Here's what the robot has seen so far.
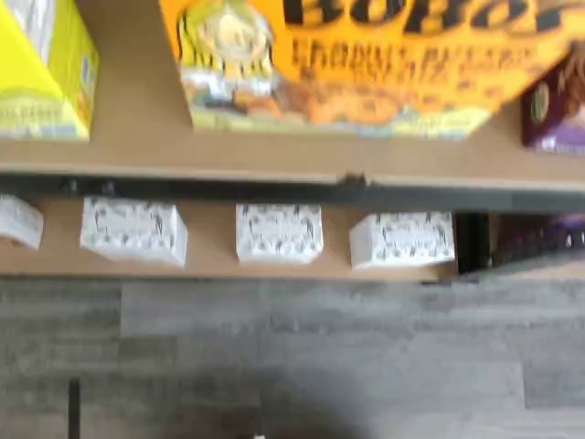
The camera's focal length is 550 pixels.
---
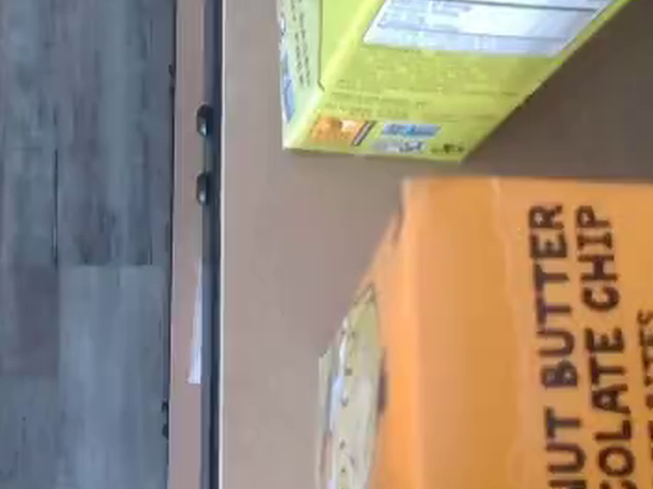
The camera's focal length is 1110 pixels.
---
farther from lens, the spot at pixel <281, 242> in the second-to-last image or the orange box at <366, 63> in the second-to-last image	spot at pixel <281, 242> in the second-to-last image
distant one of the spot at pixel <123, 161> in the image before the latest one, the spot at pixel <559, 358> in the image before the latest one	spot at pixel <559, 358> in the image before the latest one
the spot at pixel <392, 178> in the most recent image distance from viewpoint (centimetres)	29.4
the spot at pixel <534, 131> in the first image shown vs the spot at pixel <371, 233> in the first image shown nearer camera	spot at pixel <534, 131> in the first image shown
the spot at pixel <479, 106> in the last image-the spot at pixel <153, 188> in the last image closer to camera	spot at pixel <479, 106> in the last image
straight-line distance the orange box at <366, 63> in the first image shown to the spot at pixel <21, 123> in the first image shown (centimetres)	17.3
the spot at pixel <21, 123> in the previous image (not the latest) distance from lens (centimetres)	27.4
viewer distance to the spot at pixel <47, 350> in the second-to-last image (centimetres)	95.9
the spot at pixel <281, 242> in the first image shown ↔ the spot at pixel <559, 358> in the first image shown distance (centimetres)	61.2
